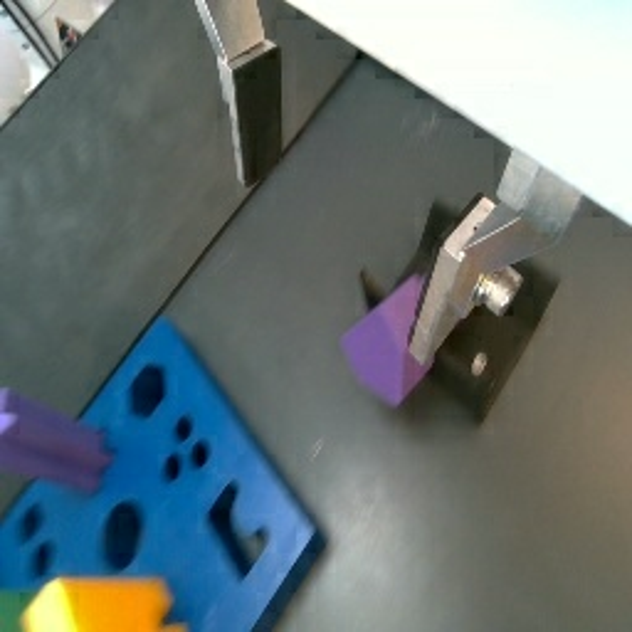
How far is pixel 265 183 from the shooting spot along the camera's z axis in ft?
1.614

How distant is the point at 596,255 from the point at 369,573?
29.1cm

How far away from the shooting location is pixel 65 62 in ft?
1.332

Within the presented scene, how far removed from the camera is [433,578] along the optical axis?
0.298 meters

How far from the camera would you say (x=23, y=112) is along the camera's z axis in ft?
1.306

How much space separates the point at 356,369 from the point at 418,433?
95 millimetres

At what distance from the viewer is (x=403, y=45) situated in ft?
0.247

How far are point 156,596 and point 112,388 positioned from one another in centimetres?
16.5

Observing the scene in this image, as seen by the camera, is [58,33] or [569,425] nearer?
[569,425]

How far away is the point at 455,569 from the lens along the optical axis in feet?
0.972

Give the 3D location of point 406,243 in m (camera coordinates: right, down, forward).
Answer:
(0.102, -0.059, 0.405)

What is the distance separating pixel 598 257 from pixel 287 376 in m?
0.299

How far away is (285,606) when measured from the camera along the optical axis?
319 millimetres

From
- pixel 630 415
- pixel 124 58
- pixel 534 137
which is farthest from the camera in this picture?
pixel 124 58

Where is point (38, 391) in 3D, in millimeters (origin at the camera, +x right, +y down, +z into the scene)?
(-302, 61, 427)

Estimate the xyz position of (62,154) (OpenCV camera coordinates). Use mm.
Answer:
(-265, -133, 413)

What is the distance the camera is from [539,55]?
62 millimetres

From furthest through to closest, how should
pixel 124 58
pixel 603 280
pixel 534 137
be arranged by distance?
pixel 124 58, pixel 603 280, pixel 534 137

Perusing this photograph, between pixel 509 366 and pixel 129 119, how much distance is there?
1.426 ft

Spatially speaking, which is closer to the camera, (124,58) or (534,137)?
(534,137)

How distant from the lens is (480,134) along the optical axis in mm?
424

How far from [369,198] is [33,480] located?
1.475 ft

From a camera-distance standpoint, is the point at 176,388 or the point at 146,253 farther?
the point at 146,253
